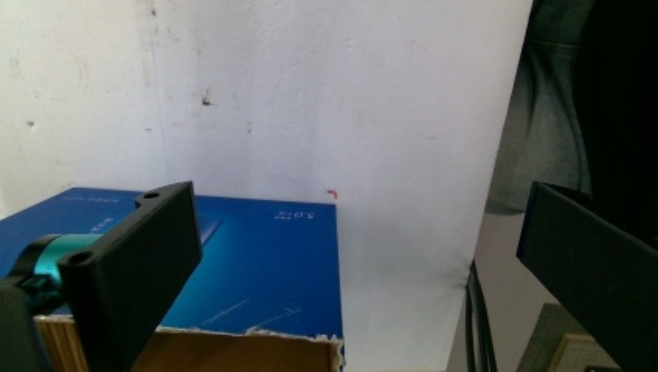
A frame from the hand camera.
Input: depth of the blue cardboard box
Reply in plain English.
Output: I'd say 0.190 m.
